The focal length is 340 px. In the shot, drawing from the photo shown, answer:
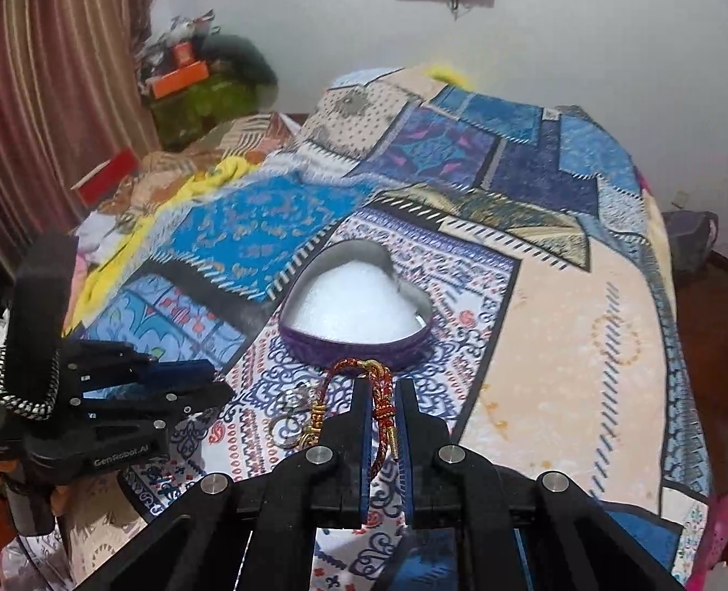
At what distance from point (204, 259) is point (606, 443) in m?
0.372

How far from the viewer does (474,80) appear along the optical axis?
115.5 centimetres

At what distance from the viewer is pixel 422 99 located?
0.643 m

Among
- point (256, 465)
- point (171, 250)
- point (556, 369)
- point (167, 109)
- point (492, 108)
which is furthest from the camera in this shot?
point (167, 109)

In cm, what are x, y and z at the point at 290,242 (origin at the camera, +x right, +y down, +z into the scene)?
(-7.5, -5.4, 33.4)

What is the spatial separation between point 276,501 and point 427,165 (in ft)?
1.796

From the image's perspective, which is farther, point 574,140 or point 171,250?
point 574,140

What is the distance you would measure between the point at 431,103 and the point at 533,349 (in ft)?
2.043

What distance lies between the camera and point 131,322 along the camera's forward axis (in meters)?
0.250

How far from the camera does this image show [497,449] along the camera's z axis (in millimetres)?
175

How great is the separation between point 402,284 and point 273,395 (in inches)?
4.60

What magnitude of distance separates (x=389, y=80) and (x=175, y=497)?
0.819 metres

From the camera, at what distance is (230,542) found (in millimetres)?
55

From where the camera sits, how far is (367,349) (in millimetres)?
199

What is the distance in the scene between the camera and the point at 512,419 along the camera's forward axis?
0.621ft

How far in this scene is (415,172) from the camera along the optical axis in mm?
512

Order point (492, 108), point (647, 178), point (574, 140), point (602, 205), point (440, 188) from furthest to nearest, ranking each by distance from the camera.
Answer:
1. point (647, 178)
2. point (492, 108)
3. point (574, 140)
4. point (602, 205)
5. point (440, 188)

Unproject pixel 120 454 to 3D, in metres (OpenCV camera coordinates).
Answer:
(-0.120, 0.076, 0.118)

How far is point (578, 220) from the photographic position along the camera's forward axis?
0.394 metres

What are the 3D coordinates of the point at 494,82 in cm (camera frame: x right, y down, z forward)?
(53.6, -90.1, 112.3)

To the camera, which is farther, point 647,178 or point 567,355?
point 647,178

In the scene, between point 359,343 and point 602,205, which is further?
point 602,205

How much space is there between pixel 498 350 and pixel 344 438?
174mm
